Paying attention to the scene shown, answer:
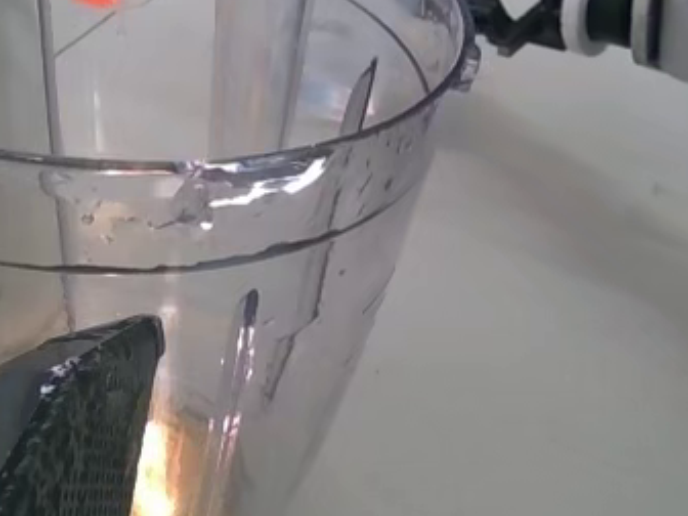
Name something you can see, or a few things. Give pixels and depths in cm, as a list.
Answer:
- jar (119,197): 9.8 cm

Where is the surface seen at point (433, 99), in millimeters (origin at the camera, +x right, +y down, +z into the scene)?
(13, -24, 121)

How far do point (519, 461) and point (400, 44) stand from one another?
0.186m

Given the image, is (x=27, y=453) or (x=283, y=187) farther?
(x=283, y=187)

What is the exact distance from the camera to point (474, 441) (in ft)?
0.999

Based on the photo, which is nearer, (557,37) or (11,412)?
(11,412)

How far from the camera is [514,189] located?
440 millimetres

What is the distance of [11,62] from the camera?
0.656 feet

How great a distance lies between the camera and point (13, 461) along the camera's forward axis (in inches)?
2.46

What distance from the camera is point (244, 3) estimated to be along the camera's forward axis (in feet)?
0.660

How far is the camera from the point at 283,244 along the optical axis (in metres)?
0.114

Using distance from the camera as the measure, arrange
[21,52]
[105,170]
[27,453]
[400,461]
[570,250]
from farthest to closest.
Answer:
[570,250] → [400,461] → [21,52] → [105,170] → [27,453]

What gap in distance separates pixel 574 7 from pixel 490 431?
0.225 metres

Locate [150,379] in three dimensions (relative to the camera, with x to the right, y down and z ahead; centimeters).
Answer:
(-2.3, 1.4, 9.5)

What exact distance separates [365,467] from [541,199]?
210 mm

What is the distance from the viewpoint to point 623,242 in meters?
0.423

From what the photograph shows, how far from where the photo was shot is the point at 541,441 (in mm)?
310

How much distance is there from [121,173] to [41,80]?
13.0cm
